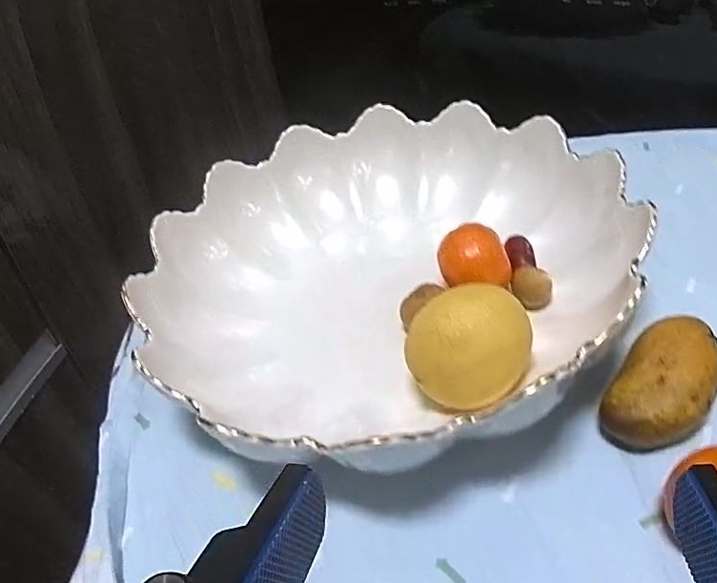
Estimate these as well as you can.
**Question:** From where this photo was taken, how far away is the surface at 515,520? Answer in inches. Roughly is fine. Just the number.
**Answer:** 9

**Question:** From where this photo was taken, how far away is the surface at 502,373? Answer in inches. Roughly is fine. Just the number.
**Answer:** 10

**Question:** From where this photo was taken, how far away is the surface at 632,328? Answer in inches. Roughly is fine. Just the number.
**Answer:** 12

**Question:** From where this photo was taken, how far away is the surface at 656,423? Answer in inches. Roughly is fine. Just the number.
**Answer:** 9

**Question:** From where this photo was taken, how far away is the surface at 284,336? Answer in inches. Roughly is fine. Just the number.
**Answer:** 13

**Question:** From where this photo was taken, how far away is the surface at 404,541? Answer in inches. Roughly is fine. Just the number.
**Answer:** 9

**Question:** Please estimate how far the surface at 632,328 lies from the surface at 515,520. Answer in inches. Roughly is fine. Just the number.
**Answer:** 5

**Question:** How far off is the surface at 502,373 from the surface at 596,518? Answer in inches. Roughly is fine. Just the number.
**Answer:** 3

